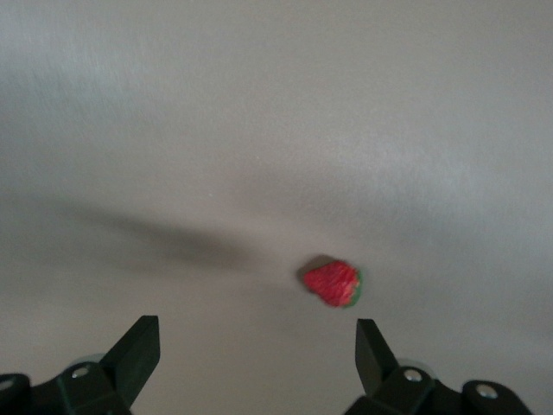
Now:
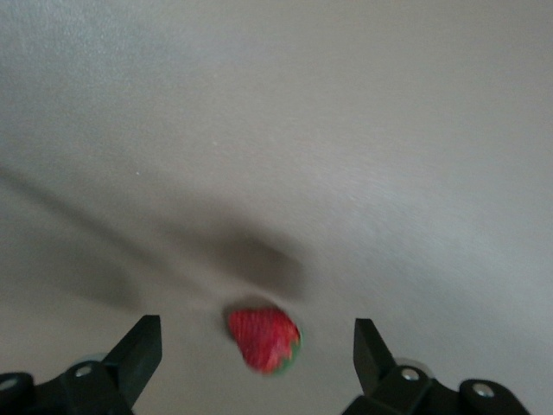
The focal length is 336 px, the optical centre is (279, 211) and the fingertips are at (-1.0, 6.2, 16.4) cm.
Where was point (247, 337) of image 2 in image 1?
[320, 285]
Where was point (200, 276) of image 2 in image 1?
[275, 247]
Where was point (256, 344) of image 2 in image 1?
[329, 288]
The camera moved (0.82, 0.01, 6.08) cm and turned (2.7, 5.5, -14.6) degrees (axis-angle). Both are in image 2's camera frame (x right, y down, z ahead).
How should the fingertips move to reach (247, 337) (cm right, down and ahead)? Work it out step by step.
Same point in image 1: (320, 285)
Lens distortion: small
Without the rotation = (320, 285) rotated by (-2.7, -5.5, 14.6) degrees = (266, 305)
Shift in y = 305 − 337 = -32 px
Pixels from centre = 305 − 211 = 94 px
Depth = (focal length × move down − pixels from centre × move ahead) / shift = (336 × 0.01 − 94 × 6.08) / (-32) = (3.36 − 571.52) / (-32) = -568.16 / (-32) = 17.8 cm
Right of the camera = (x − centre x) × depth / focal length = (247 − 279) × 17.8 / 336 = -1.7 cm
Down from the camera = (y − centre y) × depth / focal length = (337 − 211) × 17.8 / 336 = 6.7 cm
Offset = (right, down, depth) − fingertips = (-1.7, 6.7, 17.8) − (-1.0, 6.2, 16.4) = (-0.7, 0.5, 1.4) cm
Between the fingers? maybe
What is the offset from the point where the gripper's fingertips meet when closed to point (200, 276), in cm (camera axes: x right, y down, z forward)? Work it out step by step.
Same point in image 1: (275, 247)
Lens distortion: small
Without the rotation = (275, 247) rotated by (-2.7, -5.5, 14.6) degrees = (232, 257)
Shift in x = 232 − 200 = 32 px
Pixels from centre = 232 − 279 = -47 px
Depth = (focal length × move right − pixels from centre × move ahead) / shift = (336 × 0.82 − (-47) × 6.08) / 32 = (275.52 − (-285.76)) / 32 = 561.28 / 32 = 17.5 cm
Right of the camera = (x − centre x) × depth / focal length = (200 − 279) × 17.5 / 336 = -4.1 cm
Down from the camera = (y − centre y) × depth / focal length = (276 − 211) × 17.5 / 336 = 3.4 cm
Offset = (right, down, depth) − fingertips = (-4.1, 3.4, 17.5) − (-1.0, 6.2, 16.4) = (-3.1, -2.8, 1.1) cm
Between the fingers? no
